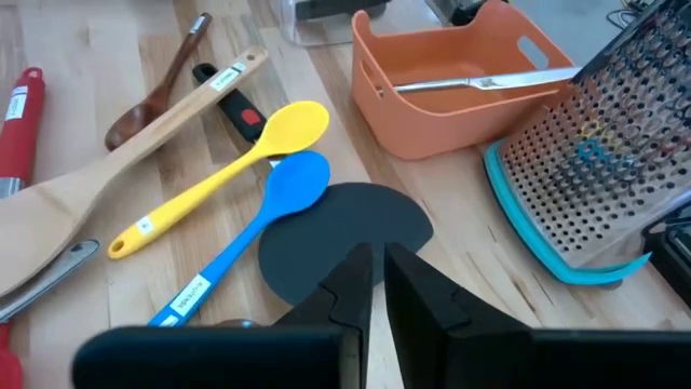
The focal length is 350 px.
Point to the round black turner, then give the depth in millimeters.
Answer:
(340, 238), 261 millimeters

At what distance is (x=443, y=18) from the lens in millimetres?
479

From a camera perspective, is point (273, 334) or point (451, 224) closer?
point (273, 334)

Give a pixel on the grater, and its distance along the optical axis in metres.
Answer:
[599, 162], 0.244 metres

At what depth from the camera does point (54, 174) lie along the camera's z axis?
0.278 m

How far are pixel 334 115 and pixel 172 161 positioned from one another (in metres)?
0.160

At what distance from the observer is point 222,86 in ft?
1.036

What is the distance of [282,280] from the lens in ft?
0.772

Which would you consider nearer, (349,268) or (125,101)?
(349,268)

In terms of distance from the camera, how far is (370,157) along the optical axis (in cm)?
34.2

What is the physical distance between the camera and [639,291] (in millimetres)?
312

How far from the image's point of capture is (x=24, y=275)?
21.7 centimetres

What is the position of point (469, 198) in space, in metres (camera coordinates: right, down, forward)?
(0.118, 0.002, 0.335)

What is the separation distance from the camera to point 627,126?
0.737 feet

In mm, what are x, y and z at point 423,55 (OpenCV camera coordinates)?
(89, -159, 397)

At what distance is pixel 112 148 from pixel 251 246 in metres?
0.139

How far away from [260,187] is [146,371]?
0.902ft

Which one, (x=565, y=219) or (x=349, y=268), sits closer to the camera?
(x=349, y=268)

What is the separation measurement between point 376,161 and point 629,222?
0.200 m
